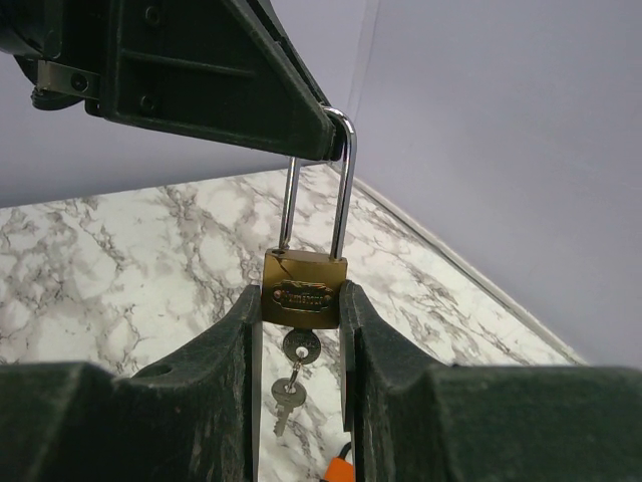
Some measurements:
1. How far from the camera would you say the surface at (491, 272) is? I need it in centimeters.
Maybe 67.2 cm.
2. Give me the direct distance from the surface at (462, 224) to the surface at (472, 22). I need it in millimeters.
321 mm or so.
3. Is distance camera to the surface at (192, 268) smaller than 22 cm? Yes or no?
no
